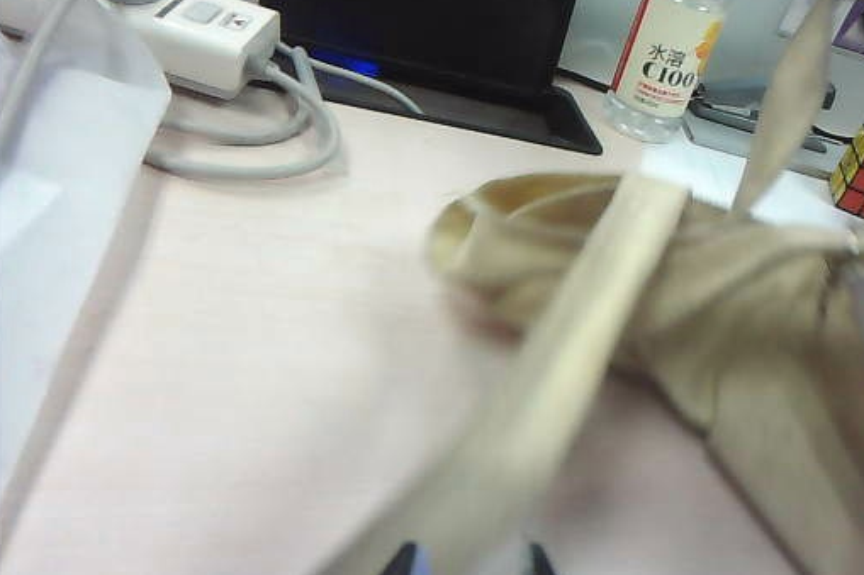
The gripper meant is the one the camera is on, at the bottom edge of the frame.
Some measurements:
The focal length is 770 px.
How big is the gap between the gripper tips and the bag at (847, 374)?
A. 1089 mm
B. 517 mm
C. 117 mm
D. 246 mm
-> D
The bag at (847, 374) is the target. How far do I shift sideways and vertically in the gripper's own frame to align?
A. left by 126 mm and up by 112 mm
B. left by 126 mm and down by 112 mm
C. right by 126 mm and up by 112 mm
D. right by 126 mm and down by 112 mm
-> D
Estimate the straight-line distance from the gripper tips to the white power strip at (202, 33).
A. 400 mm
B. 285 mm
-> A
